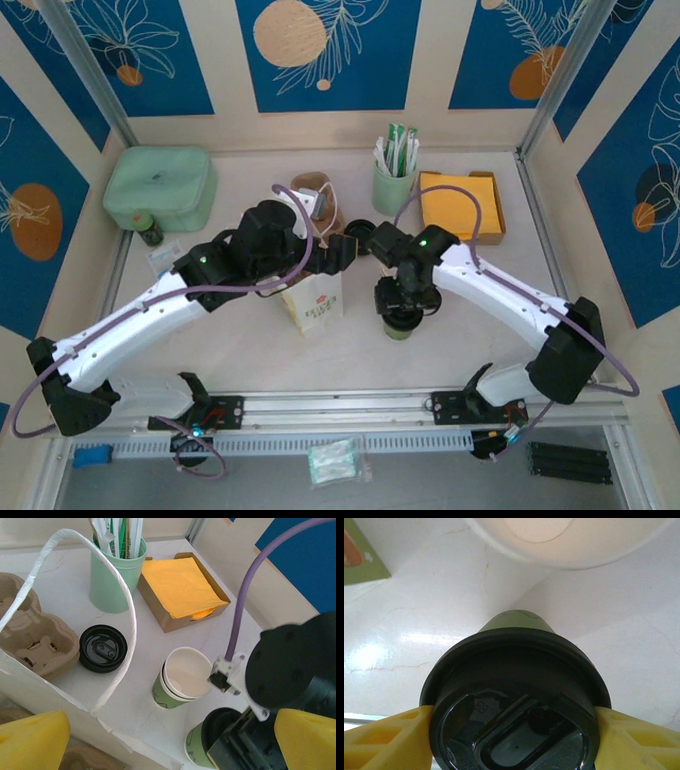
(1) Are the jaws nearer the coffee @ <195, 745> or the cardboard cup carrier @ <31, 634>?
(A) the cardboard cup carrier
(B) the coffee
Solution: B
(2) Along the approach direction, how far must the gripper still advance to reach the loose black lid @ <103, 648>?
(A) 11.4 inches
(B) 23.4 inches
(C) 99.5 inches
(D) 48.2 inches
Solution: A
(3) In order to align with the loose black lid @ <103, 648>, should the arm translate left or right?
(A) right
(B) left
Solution: B
